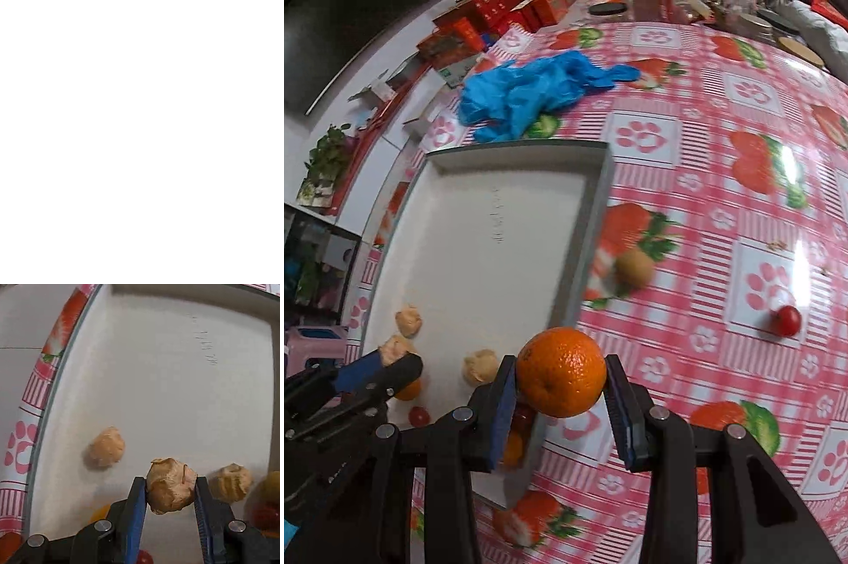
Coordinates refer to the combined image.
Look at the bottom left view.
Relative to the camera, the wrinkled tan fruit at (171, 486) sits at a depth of 0.108 m.
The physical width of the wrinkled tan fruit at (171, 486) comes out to 0.025 m.
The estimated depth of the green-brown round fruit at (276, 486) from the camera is 0.161 m.
